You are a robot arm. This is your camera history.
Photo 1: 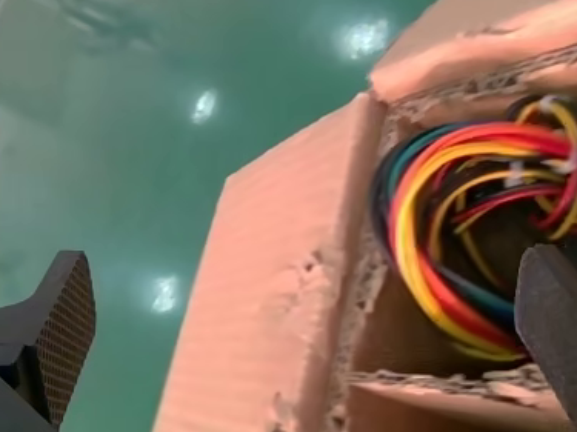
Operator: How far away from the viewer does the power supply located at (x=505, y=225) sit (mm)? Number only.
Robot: 228
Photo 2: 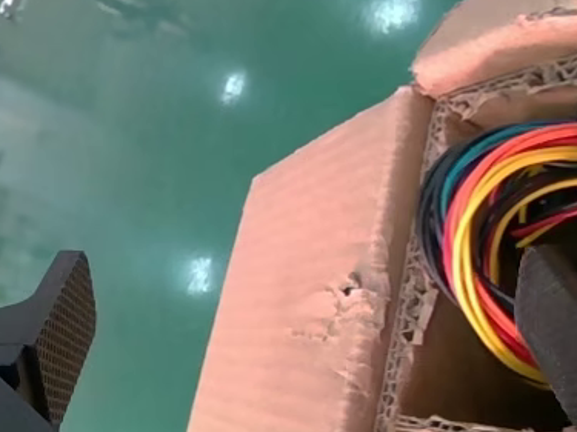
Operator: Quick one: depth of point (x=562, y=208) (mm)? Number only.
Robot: 184
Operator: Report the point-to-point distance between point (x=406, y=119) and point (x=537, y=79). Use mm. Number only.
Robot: 40
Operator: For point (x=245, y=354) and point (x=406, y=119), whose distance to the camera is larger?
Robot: point (x=245, y=354)
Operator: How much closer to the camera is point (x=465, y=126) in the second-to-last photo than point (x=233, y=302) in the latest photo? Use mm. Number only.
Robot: 92
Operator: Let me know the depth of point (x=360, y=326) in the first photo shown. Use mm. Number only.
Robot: 221
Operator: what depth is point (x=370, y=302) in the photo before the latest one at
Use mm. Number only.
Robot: 224
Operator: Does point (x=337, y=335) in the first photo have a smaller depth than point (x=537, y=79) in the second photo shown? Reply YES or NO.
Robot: NO
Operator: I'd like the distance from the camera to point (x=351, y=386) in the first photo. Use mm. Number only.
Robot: 215
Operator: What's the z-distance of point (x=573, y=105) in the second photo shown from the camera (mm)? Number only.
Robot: 191
